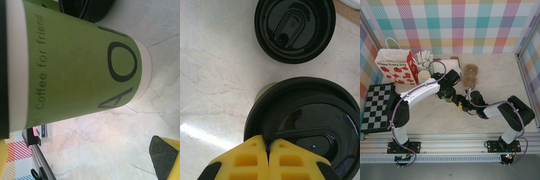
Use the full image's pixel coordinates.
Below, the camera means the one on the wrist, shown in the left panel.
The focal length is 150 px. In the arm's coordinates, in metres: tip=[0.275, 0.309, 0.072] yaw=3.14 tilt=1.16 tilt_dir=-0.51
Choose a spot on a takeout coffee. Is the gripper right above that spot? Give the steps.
Takeout coffee: pixel (78, 71)
Where the gripper would land: (147, 132)
Offset right in the picture ≈ 0.014 m (measured parallel to the ground, though from here the point appears left of the landing spot)
Offset up in the picture ≈ 0.045 m
Picture right, in the arm's axes = (cos(yaw), sin(yaw)) = (cos(3.14), sin(3.14)) = (-1.000, 0.002)
Picture up, in the arm's axes = (-sin(yaw), cos(yaw)) = (-0.002, -1.000)
Move = offset right × picture right + offset up × picture up = 0.014 × (-1.000, 0.002) + 0.045 × (-0.002, -1.000) = (-0.014, -0.045) m
New position = tip + move = (0.275, 0.309) + (-0.014, -0.045) = (0.261, 0.264) m
Length of the move = √((-0.014)² + (-0.045)²) = 0.047 m
Lined up (within 0.02 m)? 0.047 ≥ 0.02, so no
